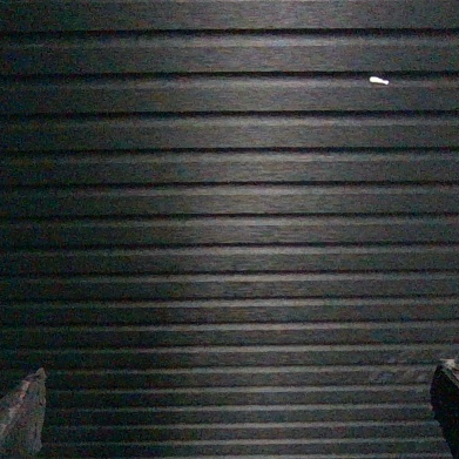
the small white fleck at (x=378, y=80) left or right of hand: right
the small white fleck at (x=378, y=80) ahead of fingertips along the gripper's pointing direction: 0.219 m
